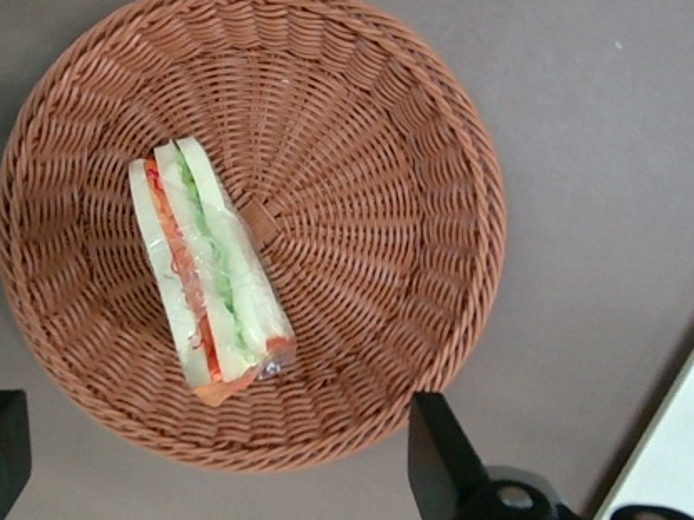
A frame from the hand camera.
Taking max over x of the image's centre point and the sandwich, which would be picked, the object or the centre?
the centre
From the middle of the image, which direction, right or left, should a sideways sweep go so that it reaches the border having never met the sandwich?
right
